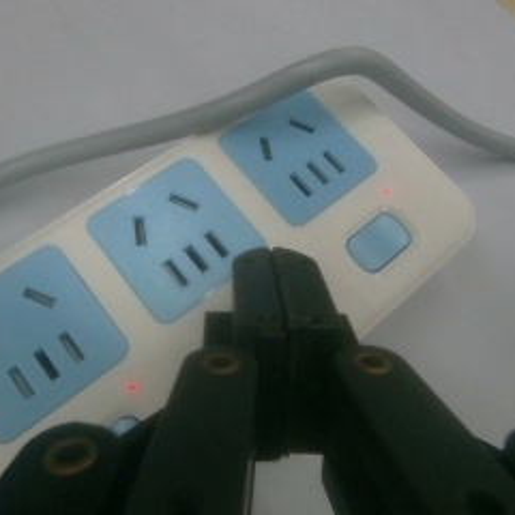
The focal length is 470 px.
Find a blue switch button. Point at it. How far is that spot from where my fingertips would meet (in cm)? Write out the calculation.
Where the fingertips would meet: at (265, 284), depth ≈ 11.2 cm
Blue switch button: at (376, 241), depth ≈ 12.4 cm
Forward = object depth − fingertip depth = 12.4 − 11.2 = 1.2 cm
Right of the fingertips ≈ 3.1 cm
Down from the fingertips ≈ -1.1 cm
Total distance = √(forward² + right² + down²) = √(1.2² + 3.1² + (-1.1)²) = 3.5 cm
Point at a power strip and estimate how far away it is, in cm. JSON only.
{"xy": [333, 181], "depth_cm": 12.9}
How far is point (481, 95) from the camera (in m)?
0.18
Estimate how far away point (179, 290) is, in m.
0.11
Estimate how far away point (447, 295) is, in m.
0.15
